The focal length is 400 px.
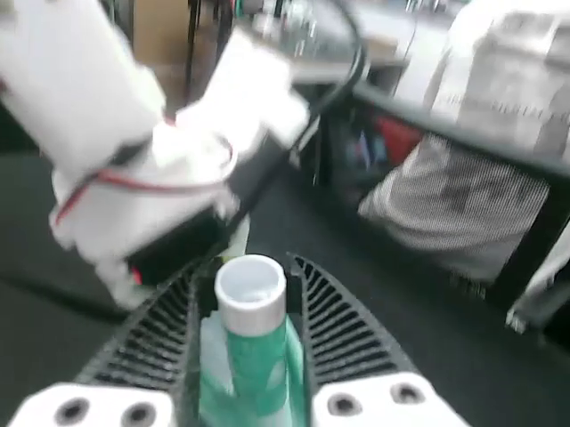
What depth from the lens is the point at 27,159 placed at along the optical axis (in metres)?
0.544

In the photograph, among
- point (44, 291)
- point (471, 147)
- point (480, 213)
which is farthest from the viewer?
point (480, 213)

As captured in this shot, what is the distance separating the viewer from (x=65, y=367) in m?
0.310

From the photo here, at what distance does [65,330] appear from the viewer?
1.107 ft

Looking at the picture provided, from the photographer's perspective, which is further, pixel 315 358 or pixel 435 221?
pixel 435 221

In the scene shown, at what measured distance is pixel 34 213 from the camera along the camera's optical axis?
456 millimetres

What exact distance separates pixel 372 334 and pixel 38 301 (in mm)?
356

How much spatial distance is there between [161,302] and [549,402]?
432 millimetres

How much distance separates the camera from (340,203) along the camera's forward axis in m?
0.635

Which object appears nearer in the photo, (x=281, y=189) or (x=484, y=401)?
(x=484, y=401)

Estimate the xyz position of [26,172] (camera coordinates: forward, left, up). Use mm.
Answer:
(520, 324, 46)

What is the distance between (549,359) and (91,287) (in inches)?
18.81

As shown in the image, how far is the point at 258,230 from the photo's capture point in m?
0.527

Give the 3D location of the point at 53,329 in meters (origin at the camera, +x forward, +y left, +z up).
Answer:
(0.336, 0.187, -0.101)

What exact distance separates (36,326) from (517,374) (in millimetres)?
450

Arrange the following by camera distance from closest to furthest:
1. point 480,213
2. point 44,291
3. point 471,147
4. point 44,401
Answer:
point 44,401 → point 44,291 → point 471,147 → point 480,213

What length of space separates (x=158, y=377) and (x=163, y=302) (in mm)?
25

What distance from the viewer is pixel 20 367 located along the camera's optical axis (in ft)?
0.993

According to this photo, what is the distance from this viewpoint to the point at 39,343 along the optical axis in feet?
1.059

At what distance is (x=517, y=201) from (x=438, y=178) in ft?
0.383

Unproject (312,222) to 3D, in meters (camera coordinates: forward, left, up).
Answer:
(0.571, -0.046, -0.021)

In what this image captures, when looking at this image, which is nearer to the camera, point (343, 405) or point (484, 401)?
point (343, 405)

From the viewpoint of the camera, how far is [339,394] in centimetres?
7.6
